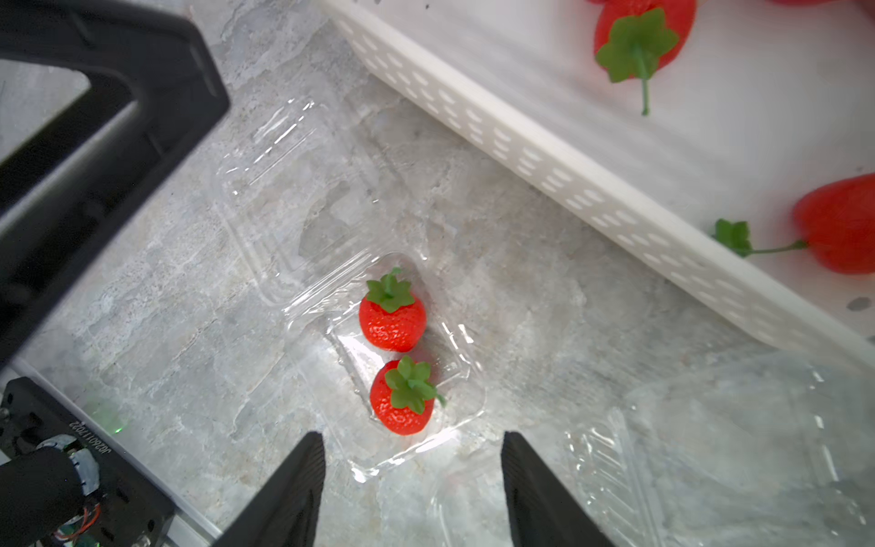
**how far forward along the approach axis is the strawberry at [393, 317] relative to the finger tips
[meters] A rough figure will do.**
0.08 m

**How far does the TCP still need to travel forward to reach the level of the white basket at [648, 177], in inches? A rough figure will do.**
4 in

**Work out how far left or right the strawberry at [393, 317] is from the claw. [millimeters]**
Left 16 mm

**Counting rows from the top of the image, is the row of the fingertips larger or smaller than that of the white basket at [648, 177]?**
Larger

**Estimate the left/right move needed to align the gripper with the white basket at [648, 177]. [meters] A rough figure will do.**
Right 0.13 m

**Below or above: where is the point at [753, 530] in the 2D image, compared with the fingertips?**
Below

